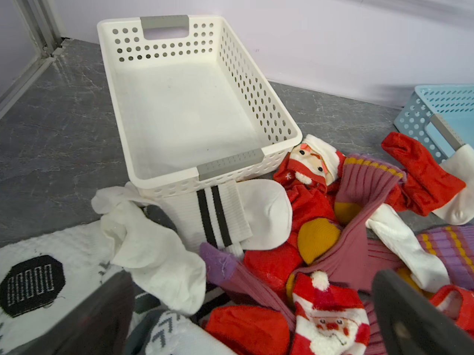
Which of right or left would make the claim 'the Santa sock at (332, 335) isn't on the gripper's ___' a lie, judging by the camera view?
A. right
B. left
A
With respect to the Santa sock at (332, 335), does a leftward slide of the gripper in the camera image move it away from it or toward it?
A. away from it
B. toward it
A
